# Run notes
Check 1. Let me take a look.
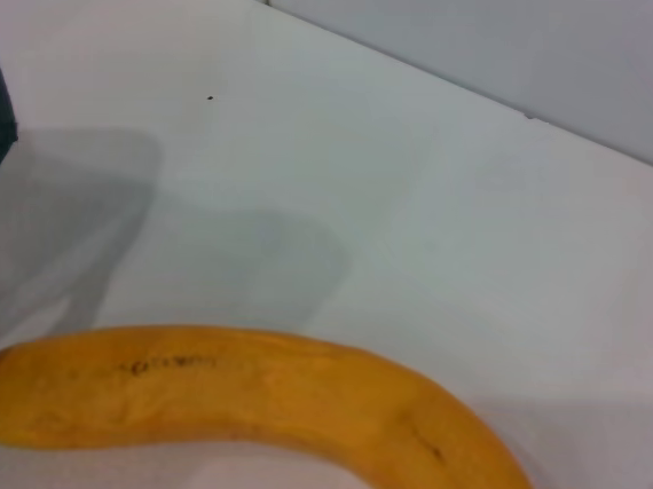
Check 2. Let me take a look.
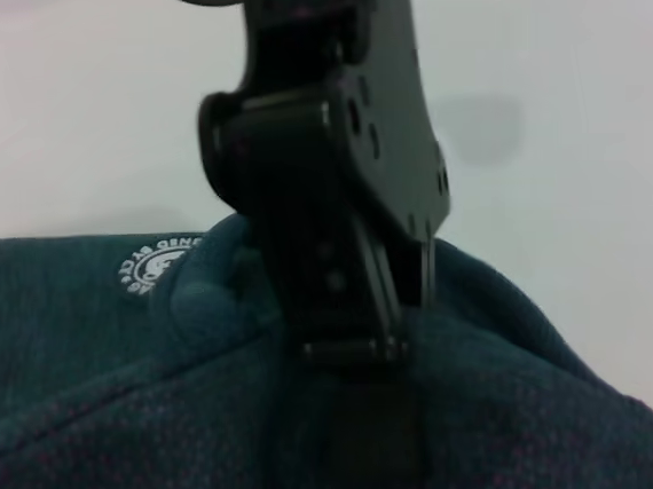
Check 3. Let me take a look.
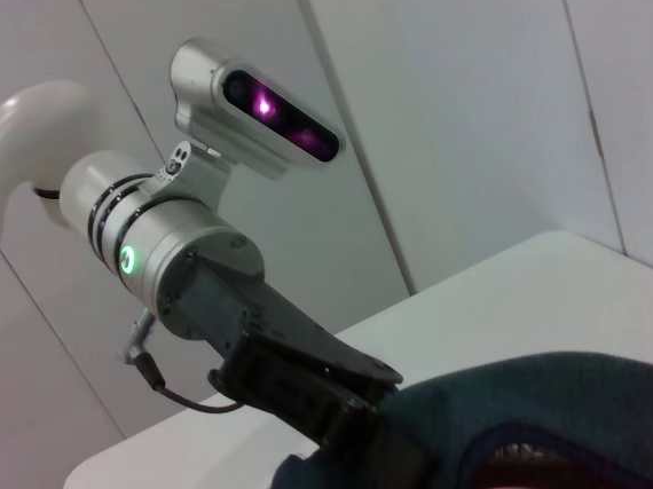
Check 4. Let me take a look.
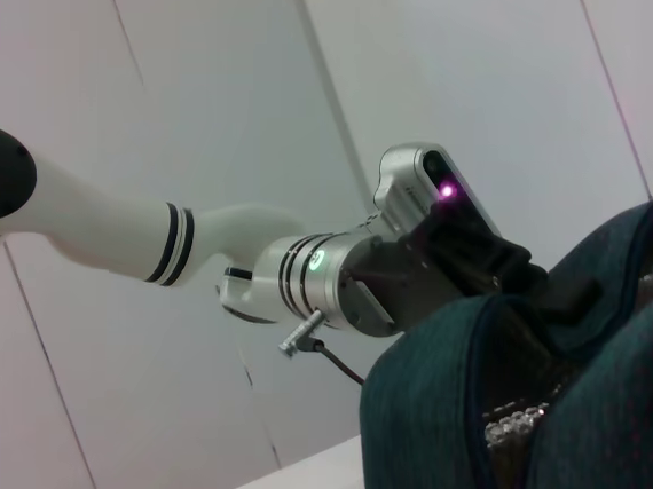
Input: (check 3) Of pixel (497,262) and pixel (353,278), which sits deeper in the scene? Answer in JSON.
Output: {"estimate": "pixel (353,278)"}
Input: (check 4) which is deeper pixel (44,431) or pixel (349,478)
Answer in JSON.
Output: {"estimate": "pixel (44,431)"}
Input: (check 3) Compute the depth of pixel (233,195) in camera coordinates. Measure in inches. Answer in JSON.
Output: {"estimate_in": 53.6}
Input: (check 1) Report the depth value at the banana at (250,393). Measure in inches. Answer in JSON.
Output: {"estimate_in": 8.2}
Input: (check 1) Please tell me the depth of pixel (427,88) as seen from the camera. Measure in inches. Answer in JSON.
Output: {"estimate_in": 12.6}
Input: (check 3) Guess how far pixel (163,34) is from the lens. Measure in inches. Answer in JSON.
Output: {"estimate_in": 49.2}
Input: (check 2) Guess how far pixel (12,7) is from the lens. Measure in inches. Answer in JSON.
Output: {"estimate_in": 15.9}
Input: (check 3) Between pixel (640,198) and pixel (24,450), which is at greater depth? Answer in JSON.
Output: {"estimate": "pixel (24,450)"}
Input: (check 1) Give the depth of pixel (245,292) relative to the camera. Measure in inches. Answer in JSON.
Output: {"estimate_in": 10.1}
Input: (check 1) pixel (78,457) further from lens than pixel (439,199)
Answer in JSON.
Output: {"estimate": false}
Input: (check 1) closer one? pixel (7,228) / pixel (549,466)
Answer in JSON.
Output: {"estimate": "pixel (549,466)"}
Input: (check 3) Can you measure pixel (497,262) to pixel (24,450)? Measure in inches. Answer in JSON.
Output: {"estimate_in": 48.2}
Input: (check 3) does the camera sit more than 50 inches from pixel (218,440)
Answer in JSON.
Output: {"estimate": false}
